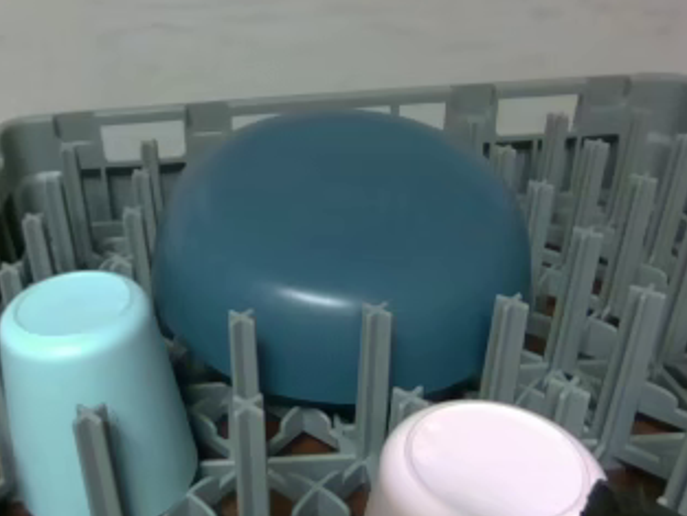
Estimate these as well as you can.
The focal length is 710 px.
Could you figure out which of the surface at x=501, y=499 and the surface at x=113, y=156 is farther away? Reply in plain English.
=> The surface at x=113, y=156 is the more distant one.
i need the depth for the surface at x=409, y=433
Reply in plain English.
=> Roughly 19.5 centimeters from the viewpoint.
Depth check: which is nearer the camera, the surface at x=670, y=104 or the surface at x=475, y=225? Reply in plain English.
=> The surface at x=475, y=225 is nearer.
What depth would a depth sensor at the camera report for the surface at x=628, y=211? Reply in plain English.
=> Approximately 40.9 centimeters.
